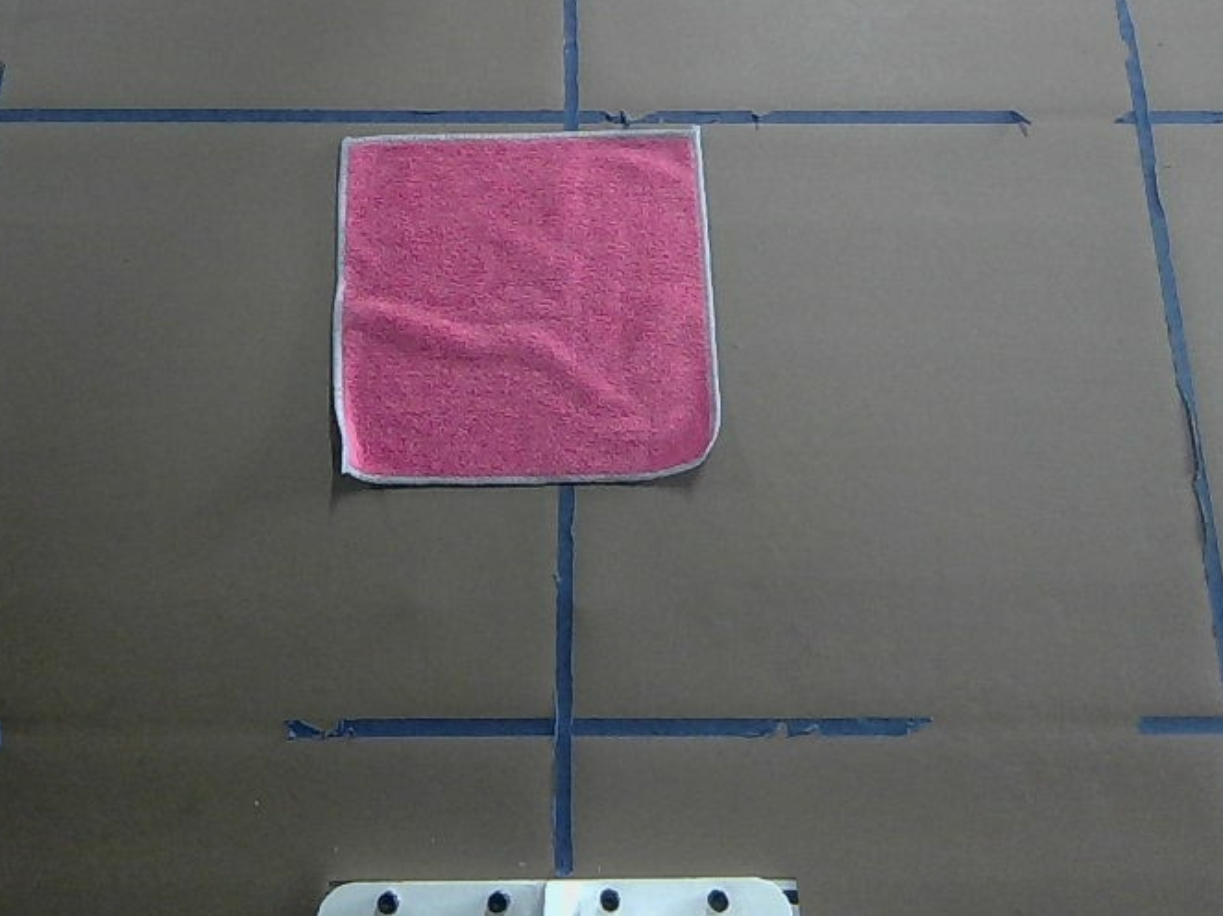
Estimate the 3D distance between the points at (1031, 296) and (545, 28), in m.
0.383
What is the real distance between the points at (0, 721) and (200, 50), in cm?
45.4
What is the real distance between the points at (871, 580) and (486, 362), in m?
0.274
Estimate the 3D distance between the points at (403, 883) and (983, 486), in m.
0.416
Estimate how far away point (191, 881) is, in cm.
72.5
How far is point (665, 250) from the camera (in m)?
0.860
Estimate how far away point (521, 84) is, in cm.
90.3
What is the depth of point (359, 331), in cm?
83.7
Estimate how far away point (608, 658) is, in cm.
76.9
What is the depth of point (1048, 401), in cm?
82.8
